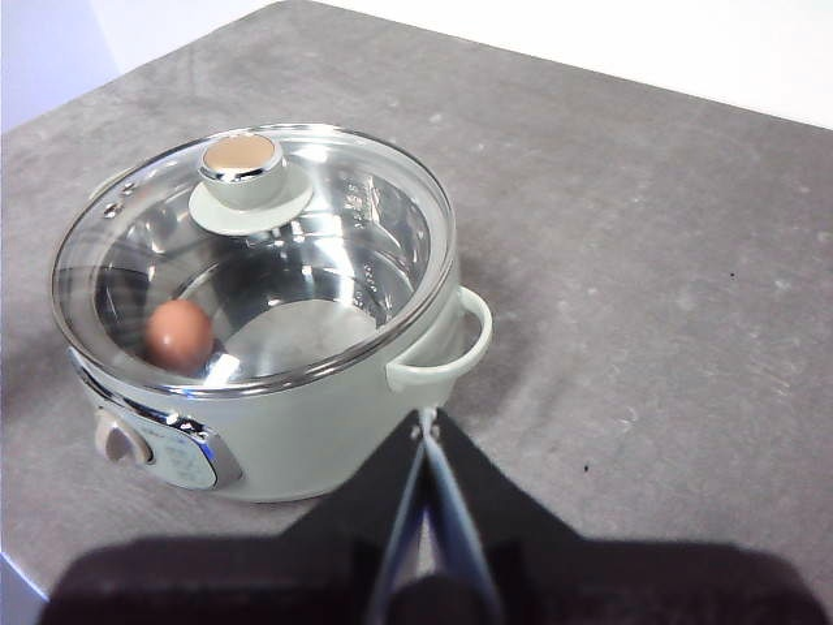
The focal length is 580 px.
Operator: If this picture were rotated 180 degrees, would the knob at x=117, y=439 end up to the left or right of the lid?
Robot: Right
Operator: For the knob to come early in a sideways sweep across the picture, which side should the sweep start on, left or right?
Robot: Left
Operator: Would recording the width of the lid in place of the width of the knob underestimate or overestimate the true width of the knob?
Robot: Overestimate
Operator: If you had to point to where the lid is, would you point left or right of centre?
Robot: Left
